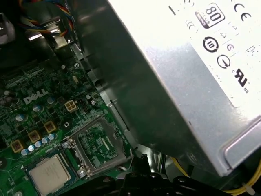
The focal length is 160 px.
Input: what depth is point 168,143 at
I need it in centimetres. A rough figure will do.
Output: 9 cm
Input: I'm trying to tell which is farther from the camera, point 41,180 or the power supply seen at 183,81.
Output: point 41,180
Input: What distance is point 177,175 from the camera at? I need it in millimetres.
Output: 201 mm
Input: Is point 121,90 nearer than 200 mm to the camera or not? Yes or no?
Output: yes
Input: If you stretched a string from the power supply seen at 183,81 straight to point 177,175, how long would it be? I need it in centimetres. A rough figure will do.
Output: 18 cm
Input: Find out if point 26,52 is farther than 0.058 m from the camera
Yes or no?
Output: yes
